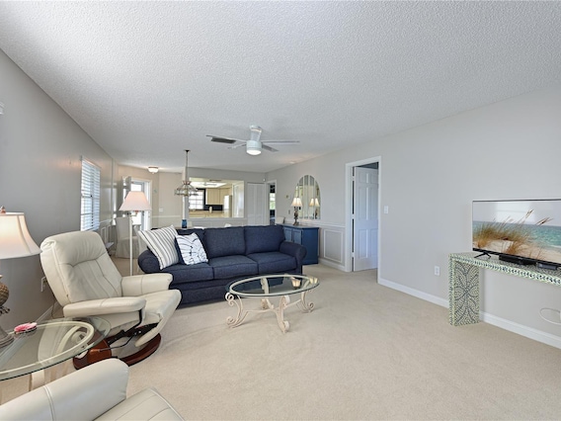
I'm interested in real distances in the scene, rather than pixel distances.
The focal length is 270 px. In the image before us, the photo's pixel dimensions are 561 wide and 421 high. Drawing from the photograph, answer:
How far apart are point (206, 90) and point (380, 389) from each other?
2.92 meters

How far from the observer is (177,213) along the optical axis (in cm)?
923

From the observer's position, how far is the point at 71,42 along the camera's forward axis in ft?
6.48

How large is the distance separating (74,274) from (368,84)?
2.95m

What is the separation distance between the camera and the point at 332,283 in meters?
4.41

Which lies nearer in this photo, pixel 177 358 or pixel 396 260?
pixel 177 358

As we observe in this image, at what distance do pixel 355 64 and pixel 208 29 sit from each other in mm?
1126

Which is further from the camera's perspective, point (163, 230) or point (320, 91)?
point (163, 230)

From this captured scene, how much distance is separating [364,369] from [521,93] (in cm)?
301

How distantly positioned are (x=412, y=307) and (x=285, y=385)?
84.6 inches

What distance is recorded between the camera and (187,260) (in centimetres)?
366

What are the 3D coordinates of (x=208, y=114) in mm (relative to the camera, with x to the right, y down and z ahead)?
(-874, -1189, 3422)

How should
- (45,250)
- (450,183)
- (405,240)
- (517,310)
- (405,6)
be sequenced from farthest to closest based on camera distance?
(405,240) > (450,183) > (517,310) > (45,250) > (405,6)

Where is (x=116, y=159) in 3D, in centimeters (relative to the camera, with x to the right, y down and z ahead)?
(-403, -125, 694)

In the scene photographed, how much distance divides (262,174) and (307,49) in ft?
23.1

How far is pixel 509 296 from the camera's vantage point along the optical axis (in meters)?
2.72

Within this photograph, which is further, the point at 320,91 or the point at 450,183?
the point at 450,183

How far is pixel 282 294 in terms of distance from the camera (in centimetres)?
276

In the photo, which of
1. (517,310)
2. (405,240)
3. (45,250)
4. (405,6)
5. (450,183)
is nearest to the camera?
(405,6)

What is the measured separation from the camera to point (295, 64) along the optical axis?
7.20 ft

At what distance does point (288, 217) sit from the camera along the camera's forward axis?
24.5 feet

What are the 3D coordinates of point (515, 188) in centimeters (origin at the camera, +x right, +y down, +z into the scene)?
(240, -23, 269)

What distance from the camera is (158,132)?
4.34 metres
